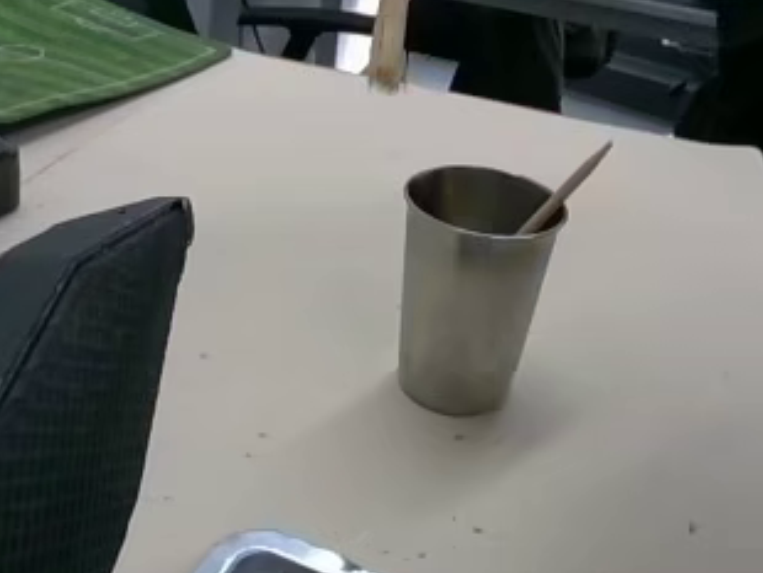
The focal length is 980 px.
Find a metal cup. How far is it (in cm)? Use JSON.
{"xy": [471, 274], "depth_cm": 36.3}
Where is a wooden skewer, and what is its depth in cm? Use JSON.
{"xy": [537, 222], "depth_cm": 37.3}
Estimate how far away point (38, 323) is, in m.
0.069
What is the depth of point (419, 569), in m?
0.308
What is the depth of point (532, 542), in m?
0.330
